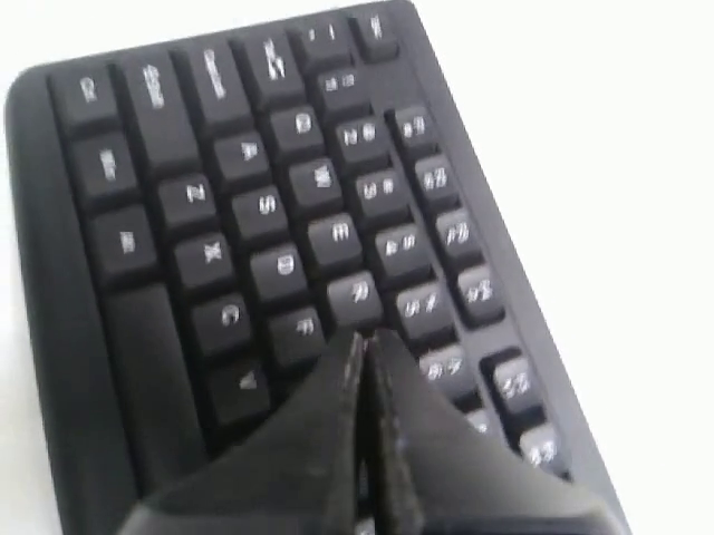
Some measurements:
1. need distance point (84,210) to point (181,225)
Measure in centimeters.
About 2.8 centimeters
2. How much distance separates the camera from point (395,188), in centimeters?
About 17.4 centimeters
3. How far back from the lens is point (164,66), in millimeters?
About 174 millimeters
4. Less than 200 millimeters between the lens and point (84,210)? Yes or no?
Yes
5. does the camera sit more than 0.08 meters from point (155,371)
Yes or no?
Yes
